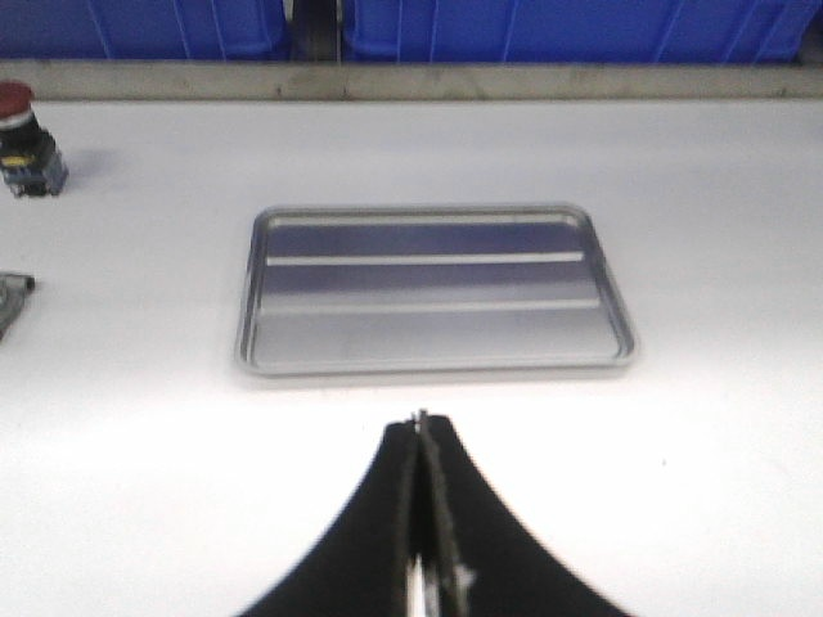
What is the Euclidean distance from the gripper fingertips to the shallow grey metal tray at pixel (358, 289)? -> about 29.1cm
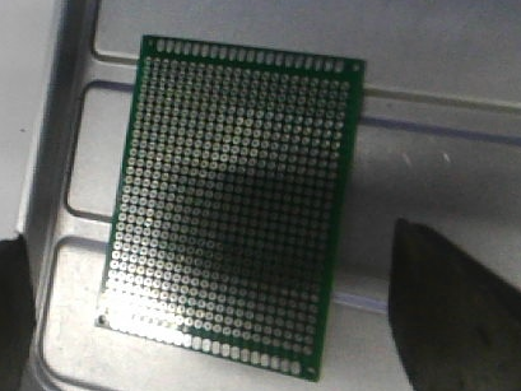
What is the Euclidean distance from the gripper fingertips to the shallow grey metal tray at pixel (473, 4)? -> about 9.5cm
